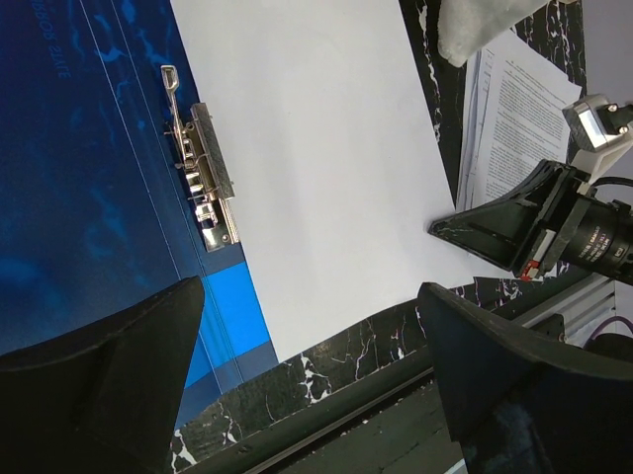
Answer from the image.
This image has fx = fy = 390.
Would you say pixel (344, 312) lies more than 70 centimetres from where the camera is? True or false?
False.
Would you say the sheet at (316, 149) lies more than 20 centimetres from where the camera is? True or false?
True.
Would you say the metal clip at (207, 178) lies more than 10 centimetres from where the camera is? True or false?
True.
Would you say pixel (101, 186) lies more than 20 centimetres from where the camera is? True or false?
True.
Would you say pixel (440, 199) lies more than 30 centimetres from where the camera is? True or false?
True.
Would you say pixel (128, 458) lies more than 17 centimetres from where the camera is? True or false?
False.
